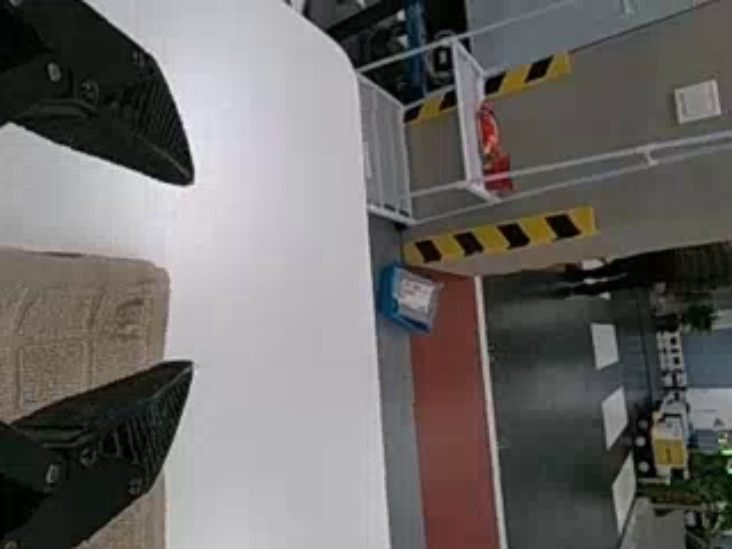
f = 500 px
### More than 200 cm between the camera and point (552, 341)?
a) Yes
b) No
a

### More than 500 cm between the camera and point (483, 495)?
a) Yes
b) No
b

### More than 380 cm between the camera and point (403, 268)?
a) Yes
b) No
b

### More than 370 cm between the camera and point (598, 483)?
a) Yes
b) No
a

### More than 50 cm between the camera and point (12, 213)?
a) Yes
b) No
b

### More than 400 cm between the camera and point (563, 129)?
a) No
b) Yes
a

